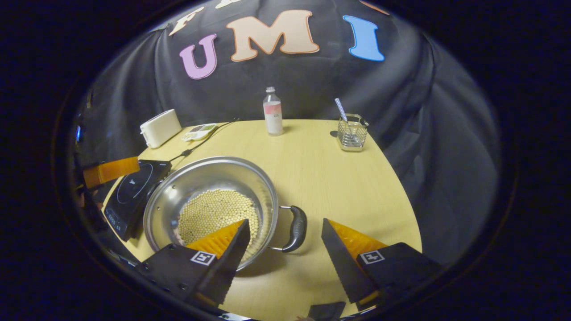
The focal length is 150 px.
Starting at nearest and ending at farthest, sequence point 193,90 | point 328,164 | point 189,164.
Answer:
point 189,164, point 328,164, point 193,90

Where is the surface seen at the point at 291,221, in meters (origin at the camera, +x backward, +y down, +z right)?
(-0.251, 0.121, 0.009)

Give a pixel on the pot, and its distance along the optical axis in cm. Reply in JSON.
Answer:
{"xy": [209, 204], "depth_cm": 27.7}

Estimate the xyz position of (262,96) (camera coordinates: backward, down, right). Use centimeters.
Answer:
(-59.0, -35.3, -11.0)

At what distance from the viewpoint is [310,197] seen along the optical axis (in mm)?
296

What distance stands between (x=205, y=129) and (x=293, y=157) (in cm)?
47.3

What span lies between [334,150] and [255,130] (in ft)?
1.08

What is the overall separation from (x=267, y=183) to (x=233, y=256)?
159 millimetres

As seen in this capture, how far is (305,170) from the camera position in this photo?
365 mm

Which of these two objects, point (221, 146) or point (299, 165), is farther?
point (221, 146)

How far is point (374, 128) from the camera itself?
23.98 inches

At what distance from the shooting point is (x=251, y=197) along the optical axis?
0.926 ft

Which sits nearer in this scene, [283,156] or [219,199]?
[219,199]

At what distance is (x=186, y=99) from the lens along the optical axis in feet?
1.97

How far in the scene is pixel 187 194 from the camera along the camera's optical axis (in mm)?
270

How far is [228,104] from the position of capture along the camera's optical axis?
627 millimetres

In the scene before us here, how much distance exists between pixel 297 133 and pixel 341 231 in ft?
1.53

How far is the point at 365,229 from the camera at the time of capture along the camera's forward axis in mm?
217
